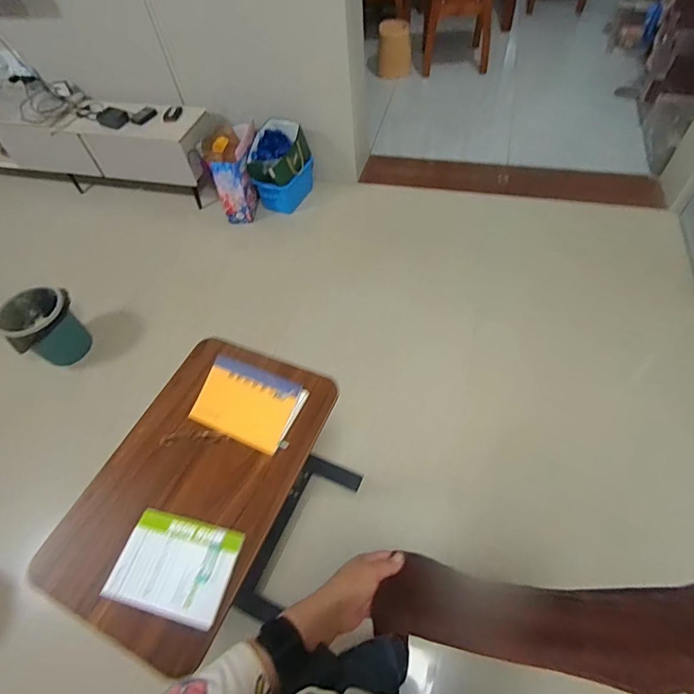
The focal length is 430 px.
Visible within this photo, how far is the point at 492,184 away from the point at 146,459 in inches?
83.50

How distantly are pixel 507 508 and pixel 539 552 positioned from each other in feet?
0.65

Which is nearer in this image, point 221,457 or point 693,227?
point 221,457

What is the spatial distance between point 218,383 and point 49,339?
3.741ft

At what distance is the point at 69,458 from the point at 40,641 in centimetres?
82.8

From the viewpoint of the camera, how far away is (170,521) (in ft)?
2.44

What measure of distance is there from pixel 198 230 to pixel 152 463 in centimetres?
164.7

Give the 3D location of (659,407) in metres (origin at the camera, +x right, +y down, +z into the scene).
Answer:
(1.485, 0.287, 2.025)

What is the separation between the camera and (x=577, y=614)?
41.9cm

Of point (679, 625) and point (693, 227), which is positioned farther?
point (693, 227)

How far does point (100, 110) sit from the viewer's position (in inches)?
77.38

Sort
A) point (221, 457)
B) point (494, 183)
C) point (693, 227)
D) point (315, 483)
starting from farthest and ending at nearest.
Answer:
point (494, 183) > point (693, 227) > point (315, 483) > point (221, 457)

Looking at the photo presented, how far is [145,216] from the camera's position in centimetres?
218.6

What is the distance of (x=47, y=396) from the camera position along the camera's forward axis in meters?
1.75

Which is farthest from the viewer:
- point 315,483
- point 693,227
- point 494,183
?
point 494,183

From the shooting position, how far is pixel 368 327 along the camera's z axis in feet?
5.43

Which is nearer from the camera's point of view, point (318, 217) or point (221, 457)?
point (221, 457)

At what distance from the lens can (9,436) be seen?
1738 millimetres

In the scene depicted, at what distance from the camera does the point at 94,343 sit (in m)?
1.77

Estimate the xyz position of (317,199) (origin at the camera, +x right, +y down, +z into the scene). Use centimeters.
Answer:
(-14.8, -75.2, 216.3)

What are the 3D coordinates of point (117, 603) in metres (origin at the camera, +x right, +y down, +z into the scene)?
(-0.372, 0.416, 0.690)

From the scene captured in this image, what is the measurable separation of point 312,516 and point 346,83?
1.74 meters

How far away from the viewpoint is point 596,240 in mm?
2104
